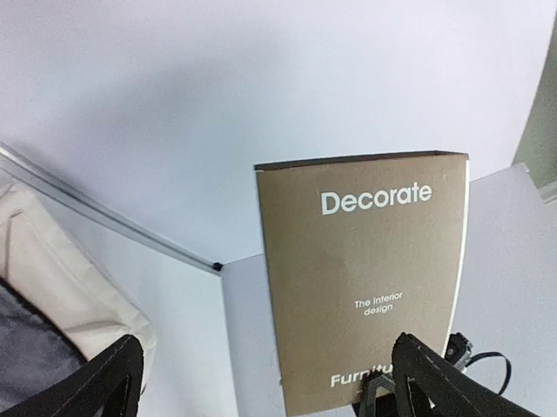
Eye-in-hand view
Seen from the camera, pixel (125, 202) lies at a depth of 55.2 centimeters.
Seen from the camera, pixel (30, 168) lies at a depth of 35.5 centimeters.
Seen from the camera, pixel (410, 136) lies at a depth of 49.5 centimeters.
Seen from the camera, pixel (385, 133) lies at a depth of 48.1 centimeters.
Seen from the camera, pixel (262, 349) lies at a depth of 75.6 centimeters.
